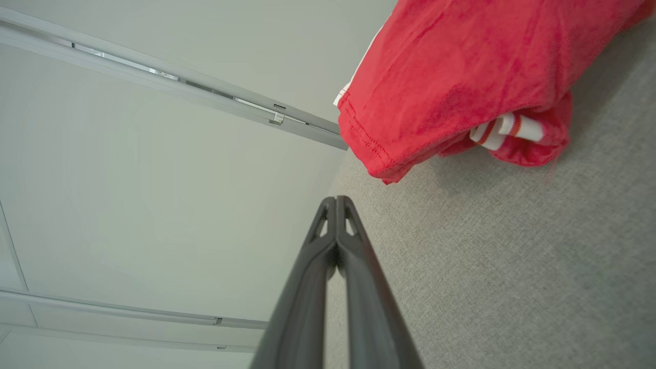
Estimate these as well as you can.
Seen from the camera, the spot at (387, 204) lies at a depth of 231 millimeters.
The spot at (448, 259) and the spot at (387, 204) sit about 78 millimeters from each other.
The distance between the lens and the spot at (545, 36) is 93 millimeters.
